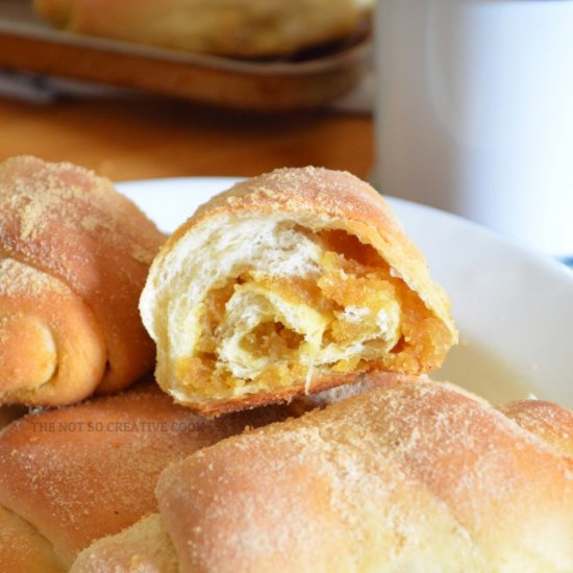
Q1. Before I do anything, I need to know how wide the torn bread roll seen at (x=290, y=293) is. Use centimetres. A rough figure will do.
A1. 6 cm.

